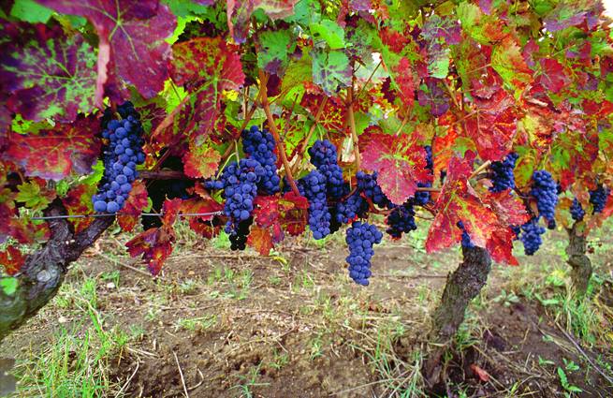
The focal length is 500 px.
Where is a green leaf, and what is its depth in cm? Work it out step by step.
Pixel: (330, 70)
Endpoints: (316, 50), (342, 86)
Size in the image = √((342 − 316)² + (86 − 50)²) = 44 px
Actual size ≈ 7.2 cm
Depth = focal length × actual size / size in the image = 500 × 7.2 / 44 = 81.8 cm
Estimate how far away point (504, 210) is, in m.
1.074
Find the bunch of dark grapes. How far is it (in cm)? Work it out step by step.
Pixel: (119, 158)
Endpoints: (109, 213), (129, 102)
Size in the image = √((129 − 109)² + (213 − 102)²) = 113 px
Actual size ≈ 17.9 cm
Depth = focal length × actual size / size in the image = 500 × 17.9 / 113 = 79.2 cm
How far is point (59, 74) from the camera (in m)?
0.667
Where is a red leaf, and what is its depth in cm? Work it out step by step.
Pixel: (205, 81)
Endpoints: (196, 135), (212, 37)
Size in the image = √((212 − 196)² + (135 − 37)²) = 99 px
Actual size ≈ 15.0 cm
Depth = focal length × actual size / size in the image = 500 × 15.0 / 99 = 75.8 cm
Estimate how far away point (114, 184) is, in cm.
79.1
